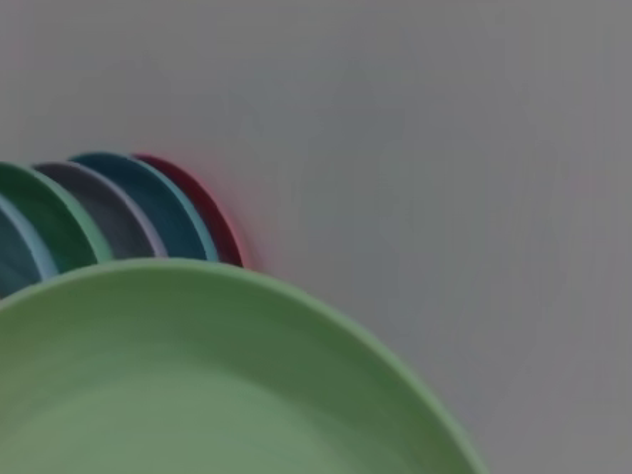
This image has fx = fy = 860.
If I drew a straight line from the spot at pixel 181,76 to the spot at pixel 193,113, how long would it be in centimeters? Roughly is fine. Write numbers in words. Two centimetres
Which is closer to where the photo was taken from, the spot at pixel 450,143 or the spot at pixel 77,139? The spot at pixel 450,143
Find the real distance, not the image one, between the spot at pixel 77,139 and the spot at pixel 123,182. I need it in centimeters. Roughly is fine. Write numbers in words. Seven centimetres
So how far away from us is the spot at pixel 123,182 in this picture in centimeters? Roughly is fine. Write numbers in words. Fifty-four centimetres
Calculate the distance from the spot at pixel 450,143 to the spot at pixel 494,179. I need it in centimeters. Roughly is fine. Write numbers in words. Three centimetres
